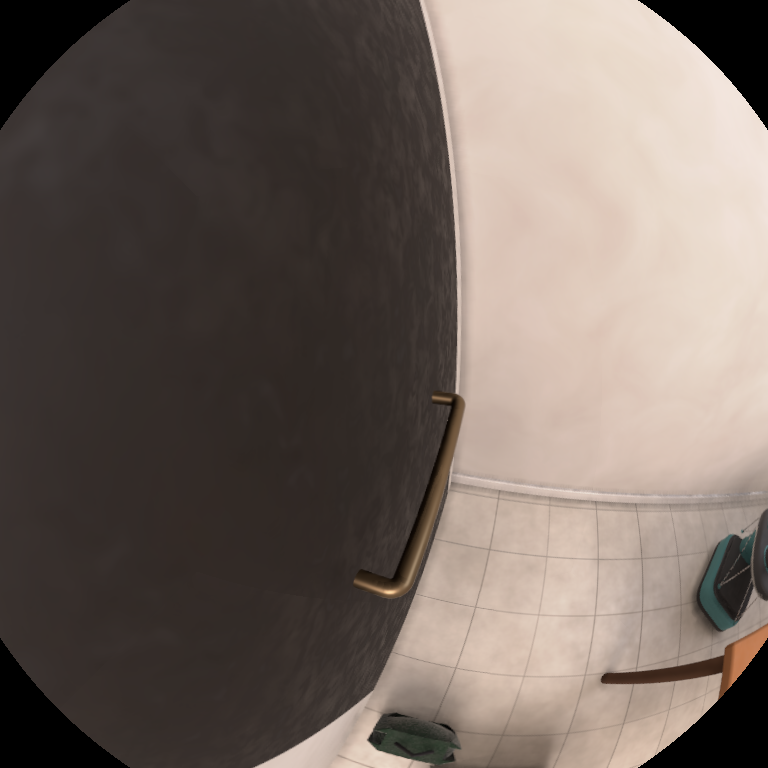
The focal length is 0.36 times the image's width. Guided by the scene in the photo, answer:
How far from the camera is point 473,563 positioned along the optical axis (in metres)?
1.060

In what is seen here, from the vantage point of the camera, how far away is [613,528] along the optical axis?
978 millimetres

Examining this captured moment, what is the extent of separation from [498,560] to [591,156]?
1.583 meters

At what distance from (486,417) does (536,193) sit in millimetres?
872

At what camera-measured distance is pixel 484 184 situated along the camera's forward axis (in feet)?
2.002

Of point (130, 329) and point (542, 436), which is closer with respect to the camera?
point (130, 329)

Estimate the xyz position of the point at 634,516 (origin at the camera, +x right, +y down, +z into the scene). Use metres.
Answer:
(1.410, 0.746, 0.977)

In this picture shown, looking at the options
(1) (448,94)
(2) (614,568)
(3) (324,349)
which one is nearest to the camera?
(3) (324,349)

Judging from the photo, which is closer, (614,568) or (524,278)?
(524,278)

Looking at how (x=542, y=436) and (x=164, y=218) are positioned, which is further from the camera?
(x=542, y=436)

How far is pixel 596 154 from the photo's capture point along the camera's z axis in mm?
409

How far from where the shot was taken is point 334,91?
0.120 m

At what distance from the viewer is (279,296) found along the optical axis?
133 millimetres

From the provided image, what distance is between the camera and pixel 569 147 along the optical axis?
1.428 ft

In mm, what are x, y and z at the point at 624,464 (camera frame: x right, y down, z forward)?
(1174, 393, 954)

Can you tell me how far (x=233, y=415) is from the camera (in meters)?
0.115

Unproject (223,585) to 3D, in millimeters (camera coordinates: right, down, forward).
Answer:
(-87, 109, 104)

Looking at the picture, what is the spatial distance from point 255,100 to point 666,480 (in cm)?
191.8

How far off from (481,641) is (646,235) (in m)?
1.580

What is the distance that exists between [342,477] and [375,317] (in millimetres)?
145

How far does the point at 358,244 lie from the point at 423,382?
0.292 meters

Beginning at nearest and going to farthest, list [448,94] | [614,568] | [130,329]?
[130,329], [448,94], [614,568]

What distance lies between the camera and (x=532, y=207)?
1.958 ft
